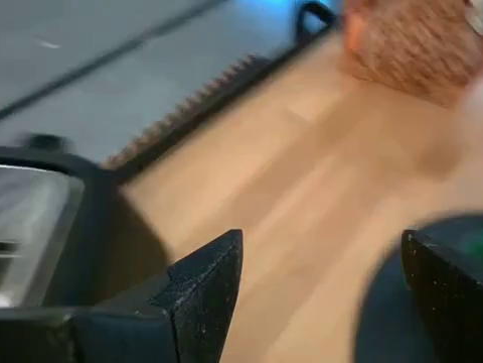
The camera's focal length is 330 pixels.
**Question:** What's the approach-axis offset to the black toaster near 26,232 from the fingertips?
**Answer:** approximately 1.9 in

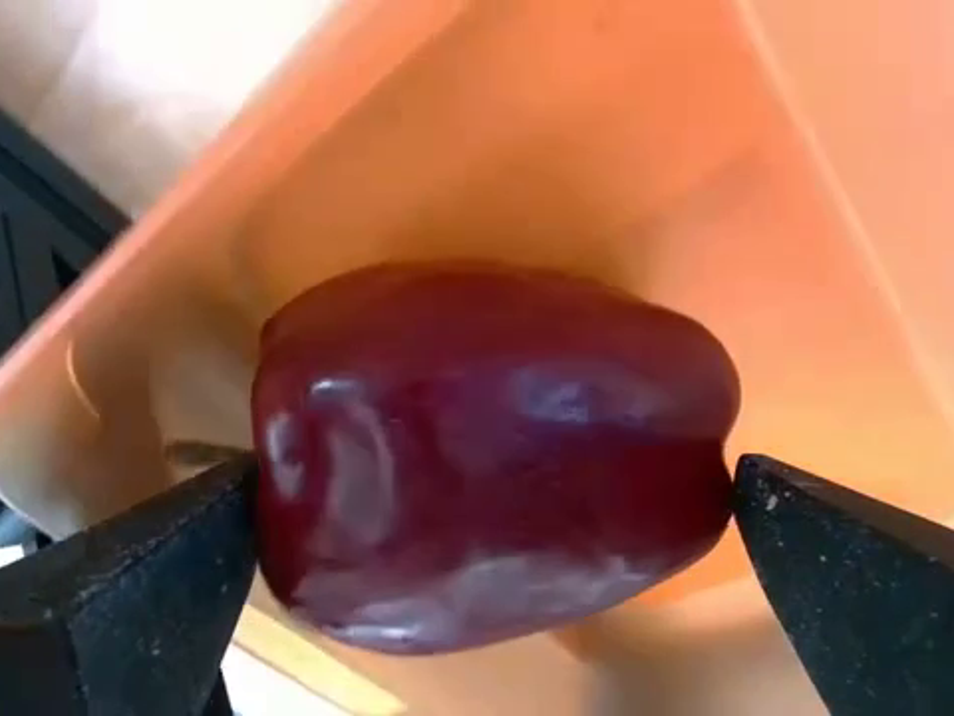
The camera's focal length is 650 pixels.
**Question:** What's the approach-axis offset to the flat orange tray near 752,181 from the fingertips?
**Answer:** approximately 1.4 in

